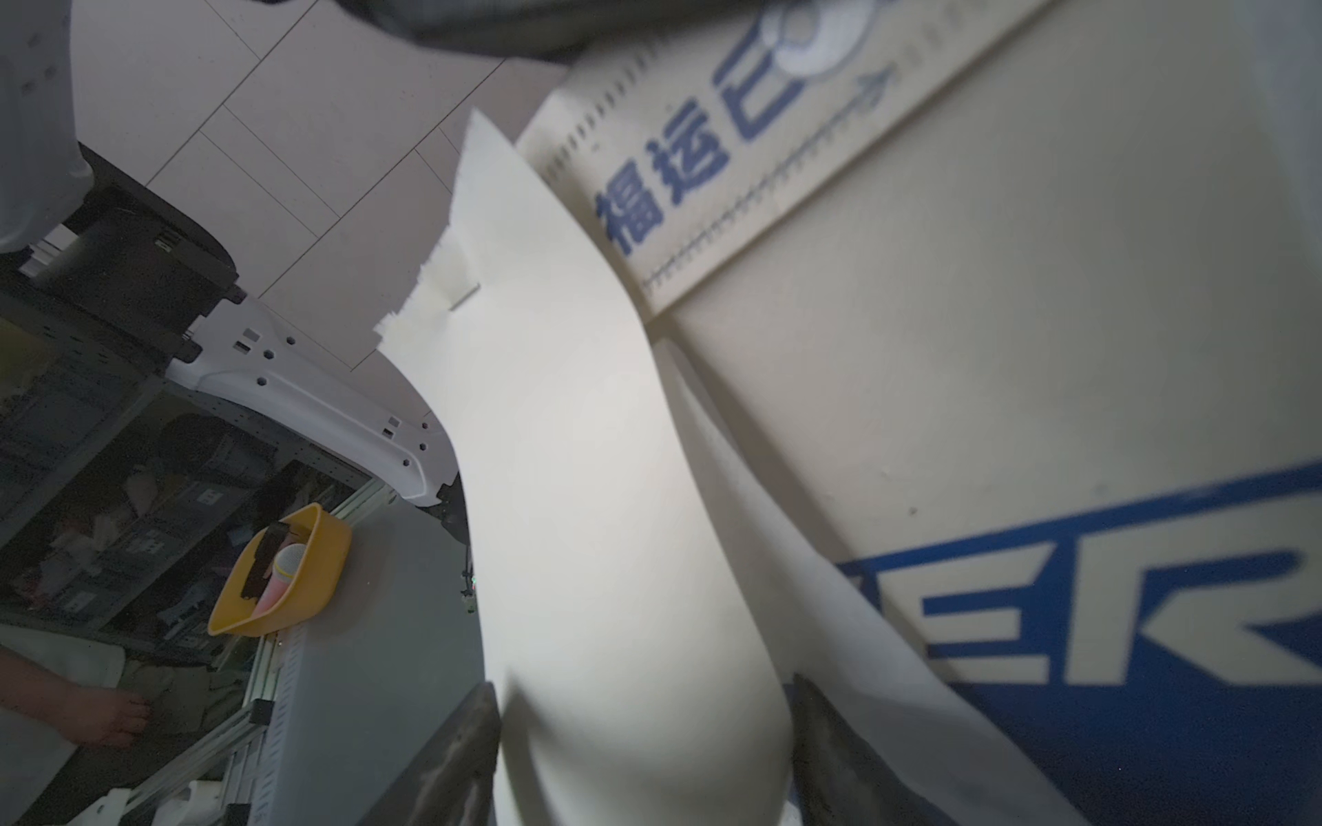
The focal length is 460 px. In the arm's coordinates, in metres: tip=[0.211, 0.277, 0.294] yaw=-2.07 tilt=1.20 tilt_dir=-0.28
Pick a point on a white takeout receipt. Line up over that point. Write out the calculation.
White takeout receipt: pixel (572, 465)
Spot straight below the gripper: (643, 702)
Gap right in the picture ≈ 0.006 m (as if seen from straight overhead; perspective puts the point's pixel left of the landing spot)
Gap up in the picture ≈ 0.028 m
Picture right, in the arm's axes = (cos(yaw), sin(yaw)) = (cos(-2.07), sin(-2.07)) = (-0.479, -0.878)
Picture up, in the arm's axes = (-sin(yaw), cos(yaw)) = (0.878, -0.479)
Move = gap right * picture right + gap up * picture up = 0.006 * (-0.479, -0.878) + 0.028 * (0.878, -0.479) = (0.022, -0.019) m
Target = tip + move = (0.211, 0.277) + (0.022, -0.019) = (0.233, 0.258) m
Length of the move = sqrt(0.022^2 + (-0.019)^2) = 0.029 m
Lined up to begin with (within 0.02 m)? 0.029 >= 0.02, so no
